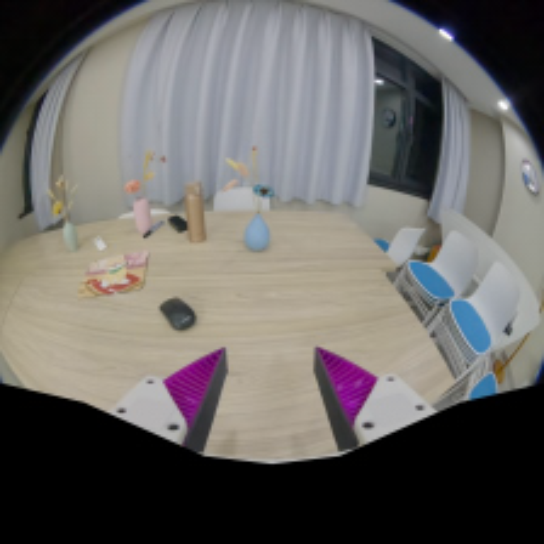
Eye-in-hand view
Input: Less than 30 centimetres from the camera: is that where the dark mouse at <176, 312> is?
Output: No
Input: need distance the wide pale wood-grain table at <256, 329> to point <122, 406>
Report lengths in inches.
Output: 15.8 inches or so.
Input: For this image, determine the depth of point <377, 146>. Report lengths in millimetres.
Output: It's about 1436 millimetres away.
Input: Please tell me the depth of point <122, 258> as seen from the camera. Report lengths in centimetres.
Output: I'd say 60.3 centimetres.
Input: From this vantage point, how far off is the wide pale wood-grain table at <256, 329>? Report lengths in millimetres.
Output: Maybe 458 millimetres.
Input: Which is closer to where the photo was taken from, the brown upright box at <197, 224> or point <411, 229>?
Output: the brown upright box at <197, 224>
